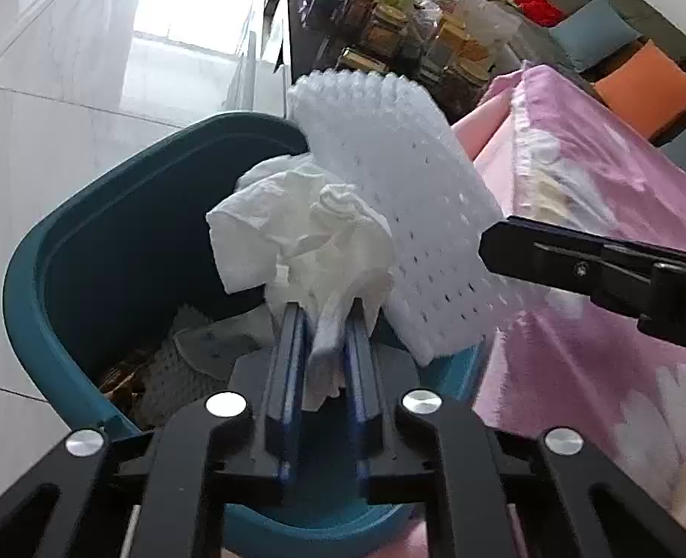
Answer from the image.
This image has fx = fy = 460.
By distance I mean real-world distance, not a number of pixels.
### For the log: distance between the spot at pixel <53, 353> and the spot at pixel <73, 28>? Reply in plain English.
Looks like 61.7 in.

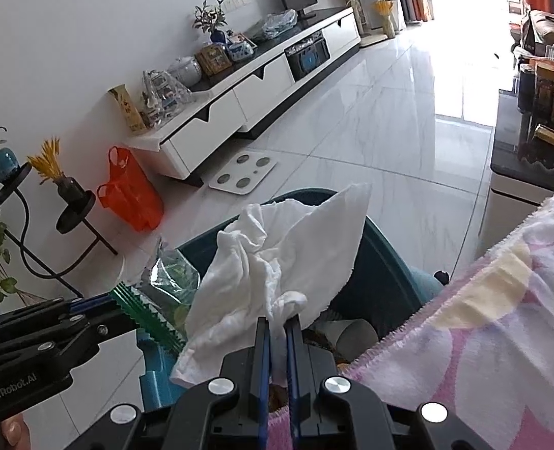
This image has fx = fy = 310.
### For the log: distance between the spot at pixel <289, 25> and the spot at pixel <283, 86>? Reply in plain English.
Looks like 22.0 in.

